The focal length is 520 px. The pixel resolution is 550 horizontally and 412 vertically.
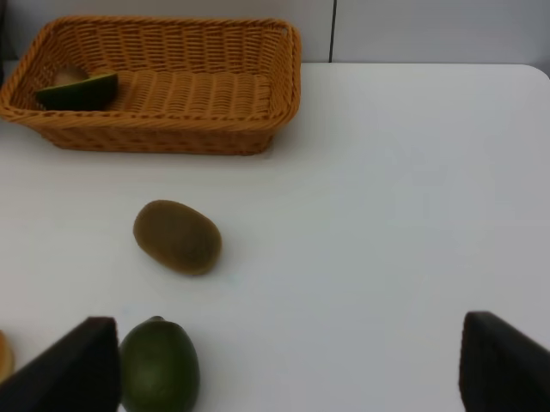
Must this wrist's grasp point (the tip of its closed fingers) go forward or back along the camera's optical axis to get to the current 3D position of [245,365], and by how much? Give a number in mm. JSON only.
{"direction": "forward", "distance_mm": 277}

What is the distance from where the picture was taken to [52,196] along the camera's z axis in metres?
0.506

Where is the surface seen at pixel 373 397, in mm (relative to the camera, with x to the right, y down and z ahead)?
(70, 138, 382)

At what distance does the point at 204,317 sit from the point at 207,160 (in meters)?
0.184

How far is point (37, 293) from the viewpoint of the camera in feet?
1.426

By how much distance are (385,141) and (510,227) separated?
0.157 metres

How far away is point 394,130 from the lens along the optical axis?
22.95 inches

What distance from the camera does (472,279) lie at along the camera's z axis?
0.452 m

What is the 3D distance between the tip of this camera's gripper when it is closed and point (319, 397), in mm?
284

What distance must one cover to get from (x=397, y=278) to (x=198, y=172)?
22.3cm

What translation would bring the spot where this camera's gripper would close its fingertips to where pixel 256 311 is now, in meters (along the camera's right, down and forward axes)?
(-0.019, 0.056, 0.308)

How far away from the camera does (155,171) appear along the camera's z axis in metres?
0.533

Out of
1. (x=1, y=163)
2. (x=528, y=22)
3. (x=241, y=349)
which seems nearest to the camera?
(x=241, y=349)

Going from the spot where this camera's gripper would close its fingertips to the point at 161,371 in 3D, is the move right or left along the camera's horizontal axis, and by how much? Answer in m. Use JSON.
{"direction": "left", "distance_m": 0.074}

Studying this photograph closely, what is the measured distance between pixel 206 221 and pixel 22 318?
164mm

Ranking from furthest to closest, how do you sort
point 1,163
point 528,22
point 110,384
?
point 528,22 > point 1,163 > point 110,384

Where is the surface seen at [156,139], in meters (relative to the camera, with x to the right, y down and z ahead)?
(-0.120, -0.067, 0.523)

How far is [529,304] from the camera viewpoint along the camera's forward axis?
437 millimetres

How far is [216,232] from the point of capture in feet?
1.412

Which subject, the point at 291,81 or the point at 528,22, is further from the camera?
the point at 528,22

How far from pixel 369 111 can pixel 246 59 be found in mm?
163

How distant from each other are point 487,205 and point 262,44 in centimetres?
31.2

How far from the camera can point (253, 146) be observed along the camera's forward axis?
53.4cm

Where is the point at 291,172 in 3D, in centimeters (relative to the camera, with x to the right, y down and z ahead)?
(1.5, -3.6, 53.7)

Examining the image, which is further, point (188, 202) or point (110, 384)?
point (188, 202)

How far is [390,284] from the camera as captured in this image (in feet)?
1.467
